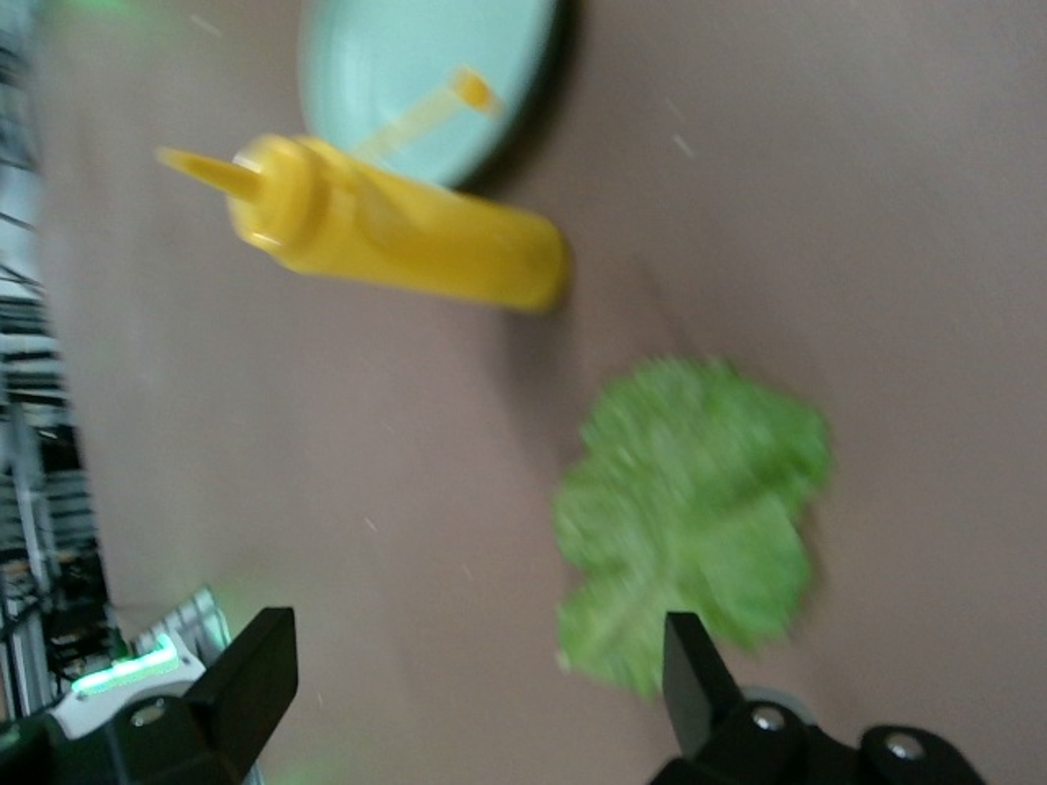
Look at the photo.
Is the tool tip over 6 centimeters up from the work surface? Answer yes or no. Yes
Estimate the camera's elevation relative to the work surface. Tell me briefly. The lens's height over the work surface is 25.8 centimeters.
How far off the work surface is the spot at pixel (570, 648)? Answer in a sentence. Relative to the work surface, the height of the spot at pixel (570, 648) is 1.8 centimeters.
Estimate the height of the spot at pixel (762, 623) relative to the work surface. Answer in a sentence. Measured up from the work surface, the spot at pixel (762, 623) is at 1.7 centimeters.
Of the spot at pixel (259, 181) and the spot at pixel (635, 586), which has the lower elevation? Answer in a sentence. Of the spot at pixel (259, 181) and the spot at pixel (635, 586), the spot at pixel (635, 586) is lower.
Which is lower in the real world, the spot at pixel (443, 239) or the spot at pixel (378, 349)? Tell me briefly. The one that's lower is the spot at pixel (378, 349).
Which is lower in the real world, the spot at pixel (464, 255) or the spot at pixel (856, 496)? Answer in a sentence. Of the spot at pixel (464, 255) and the spot at pixel (856, 496), the spot at pixel (856, 496) is lower.
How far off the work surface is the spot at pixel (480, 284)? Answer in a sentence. Measured up from the work surface, the spot at pixel (480, 284) is at 5.6 centimeters.
